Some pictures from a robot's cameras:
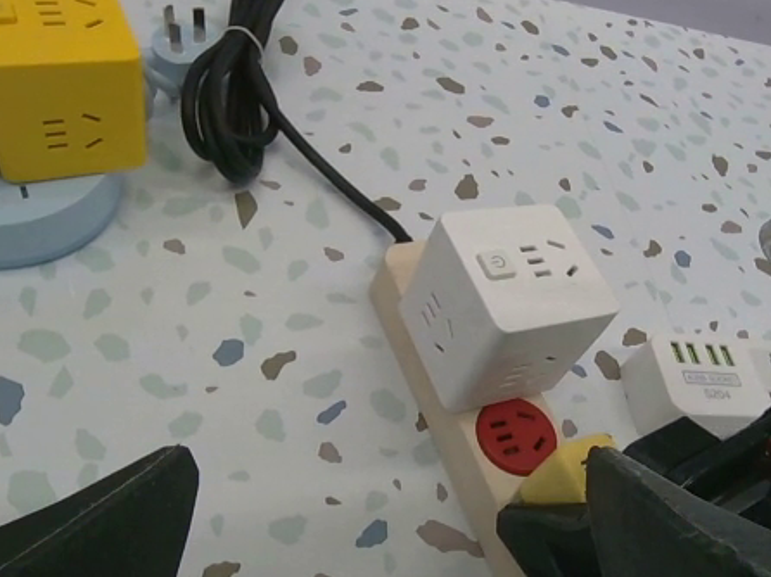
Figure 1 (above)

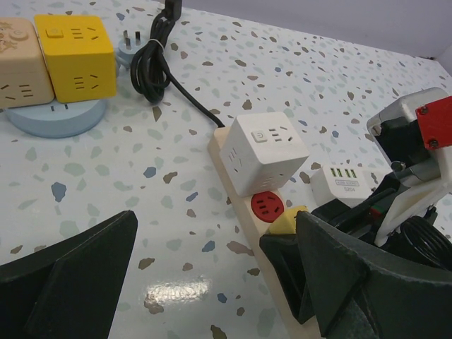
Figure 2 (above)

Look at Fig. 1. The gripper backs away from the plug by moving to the right.
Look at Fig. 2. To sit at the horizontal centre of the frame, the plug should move right.
